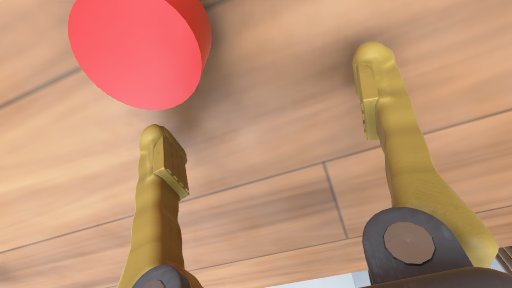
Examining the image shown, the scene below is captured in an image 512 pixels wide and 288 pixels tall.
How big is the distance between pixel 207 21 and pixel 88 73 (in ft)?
0.164

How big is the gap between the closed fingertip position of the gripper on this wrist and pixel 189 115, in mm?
45

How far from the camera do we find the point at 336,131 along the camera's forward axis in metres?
0.160

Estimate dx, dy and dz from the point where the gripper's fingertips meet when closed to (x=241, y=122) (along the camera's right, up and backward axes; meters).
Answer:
(-0.011, -0.006, -0.020)

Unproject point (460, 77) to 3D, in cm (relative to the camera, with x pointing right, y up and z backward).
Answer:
(11.4, 3.7, -13.7)

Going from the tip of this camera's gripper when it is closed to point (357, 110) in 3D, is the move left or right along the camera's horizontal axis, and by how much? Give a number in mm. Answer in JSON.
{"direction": "right", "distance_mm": 61}

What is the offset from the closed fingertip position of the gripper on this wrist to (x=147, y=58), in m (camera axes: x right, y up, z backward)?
(-0.040, 0.010, 0.048)

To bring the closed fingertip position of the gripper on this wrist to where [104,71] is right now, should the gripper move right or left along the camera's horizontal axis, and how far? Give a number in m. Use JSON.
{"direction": "left", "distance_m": 0.057}

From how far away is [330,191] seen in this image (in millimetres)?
200

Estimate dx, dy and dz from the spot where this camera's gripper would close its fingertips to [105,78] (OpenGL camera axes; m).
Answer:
(-0.057, 0.005, 0.043)

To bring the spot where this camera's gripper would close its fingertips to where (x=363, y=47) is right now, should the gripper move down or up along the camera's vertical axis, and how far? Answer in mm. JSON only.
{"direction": "up", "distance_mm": 23}

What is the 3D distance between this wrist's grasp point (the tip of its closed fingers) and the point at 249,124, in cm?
2.3

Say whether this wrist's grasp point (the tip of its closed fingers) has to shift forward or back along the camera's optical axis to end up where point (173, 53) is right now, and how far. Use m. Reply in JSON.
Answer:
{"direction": "back", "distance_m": 0.049}

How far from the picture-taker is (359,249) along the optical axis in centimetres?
26.6

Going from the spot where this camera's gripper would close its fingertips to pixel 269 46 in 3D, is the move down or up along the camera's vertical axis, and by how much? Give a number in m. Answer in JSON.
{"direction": "up", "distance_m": 0.030}

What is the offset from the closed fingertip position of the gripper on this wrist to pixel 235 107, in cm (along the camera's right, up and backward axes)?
(-1.4, 0.2, -1.2)

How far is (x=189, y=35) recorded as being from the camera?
8.2 cm

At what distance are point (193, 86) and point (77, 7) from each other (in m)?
0.041

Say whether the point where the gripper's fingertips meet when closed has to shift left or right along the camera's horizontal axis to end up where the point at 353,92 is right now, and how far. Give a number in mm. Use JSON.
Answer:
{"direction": "right", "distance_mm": 55}

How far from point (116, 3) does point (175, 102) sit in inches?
1.44
